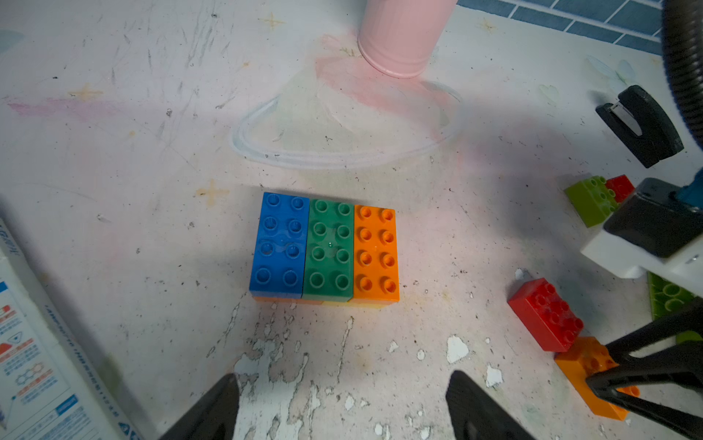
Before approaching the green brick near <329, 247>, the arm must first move 0.010 metres to the left and 0.006 metres up.
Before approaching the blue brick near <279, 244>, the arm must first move 0.042 metres to the left and 0.010 metres up.
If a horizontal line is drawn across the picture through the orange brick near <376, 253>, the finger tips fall below it.
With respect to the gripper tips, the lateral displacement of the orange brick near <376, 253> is 0.023 metres to the right.
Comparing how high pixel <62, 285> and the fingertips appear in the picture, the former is higher.
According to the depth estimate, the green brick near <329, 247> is 0.167 metres from the camera.
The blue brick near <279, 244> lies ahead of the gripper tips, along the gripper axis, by 0.079 metres.
